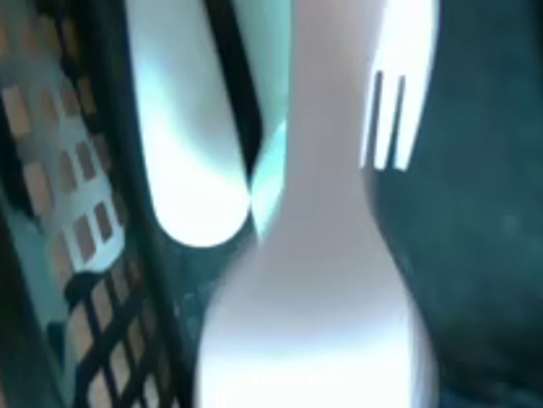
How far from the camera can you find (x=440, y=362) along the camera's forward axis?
0.207 meters

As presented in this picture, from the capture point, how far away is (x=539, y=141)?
19.8cm

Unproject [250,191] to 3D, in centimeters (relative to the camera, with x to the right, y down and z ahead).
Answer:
(-0.4, -0.3, 19.0)

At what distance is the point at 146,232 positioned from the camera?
0.197 m

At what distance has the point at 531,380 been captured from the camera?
0.686 feet

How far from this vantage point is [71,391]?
14.1 cm

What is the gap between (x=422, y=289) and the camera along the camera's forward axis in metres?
0.204

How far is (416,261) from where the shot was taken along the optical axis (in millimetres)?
203

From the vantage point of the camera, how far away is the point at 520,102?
7.73 inches

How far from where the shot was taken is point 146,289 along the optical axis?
0.192m
